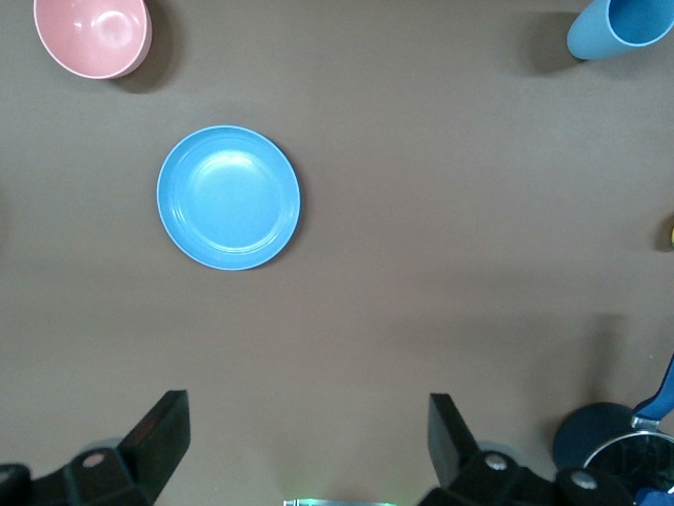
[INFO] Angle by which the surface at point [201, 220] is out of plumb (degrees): 89 deg
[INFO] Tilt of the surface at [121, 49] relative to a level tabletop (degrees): 10 deg
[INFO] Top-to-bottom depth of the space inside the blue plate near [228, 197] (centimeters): 1.6 centimeters
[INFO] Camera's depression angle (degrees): 78 deg
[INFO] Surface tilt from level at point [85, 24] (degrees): 21 deg
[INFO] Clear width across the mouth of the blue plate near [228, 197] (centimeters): 18.6 centimeters
